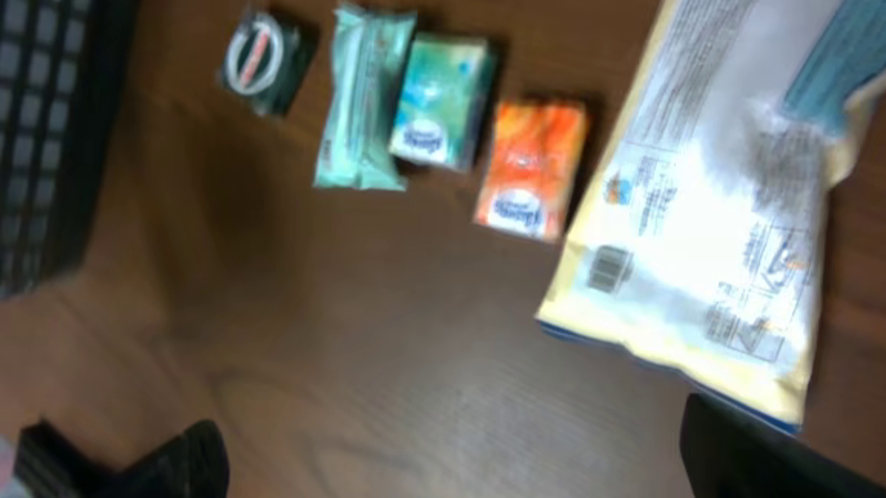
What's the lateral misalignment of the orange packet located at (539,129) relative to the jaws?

0.056 m right

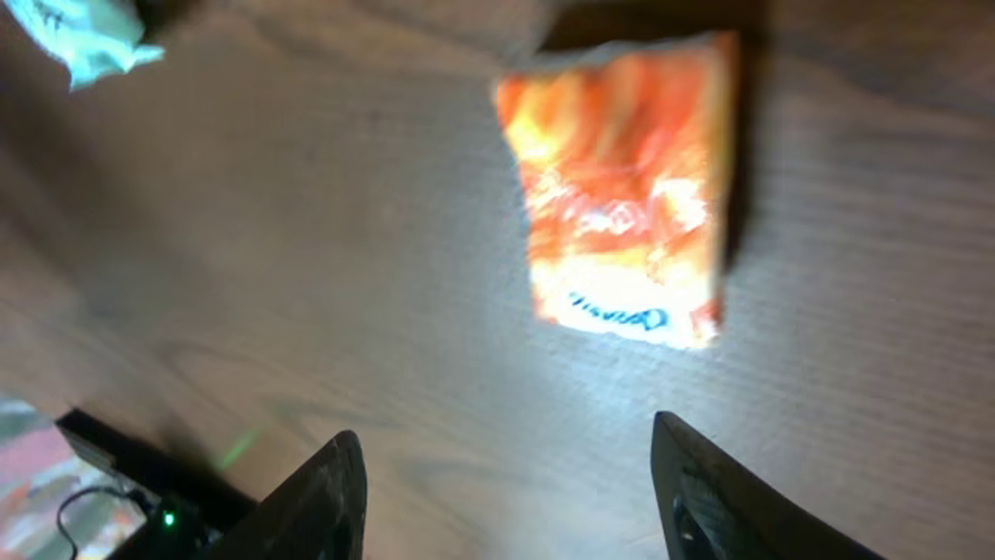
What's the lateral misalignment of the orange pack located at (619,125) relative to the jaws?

0.027 m right

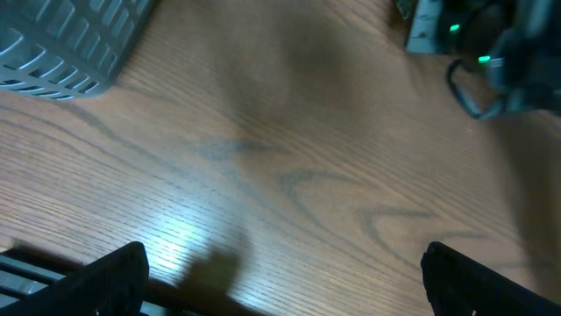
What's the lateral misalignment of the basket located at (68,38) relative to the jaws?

0.145 m left

